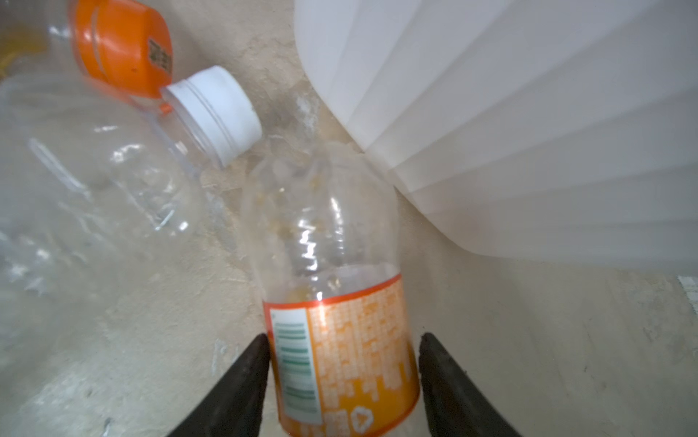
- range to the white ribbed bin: 6.6 cm
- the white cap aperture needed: 2.0 cm
